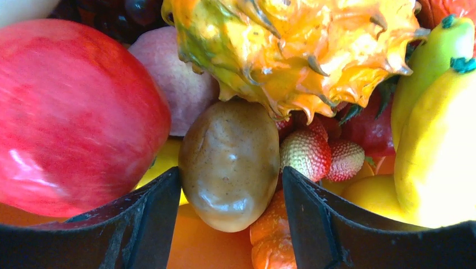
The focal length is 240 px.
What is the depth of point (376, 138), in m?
0.20
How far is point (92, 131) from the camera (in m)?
0.08
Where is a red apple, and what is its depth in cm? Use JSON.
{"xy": [73, 112], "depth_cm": 7.7}
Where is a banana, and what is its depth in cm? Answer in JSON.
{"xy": [432, 140], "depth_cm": 9.9}
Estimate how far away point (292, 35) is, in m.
0.07
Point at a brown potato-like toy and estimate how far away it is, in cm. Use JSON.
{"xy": [230, 154], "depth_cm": 11.9}
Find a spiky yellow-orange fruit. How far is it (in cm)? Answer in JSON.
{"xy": [303, 45], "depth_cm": 7.5}
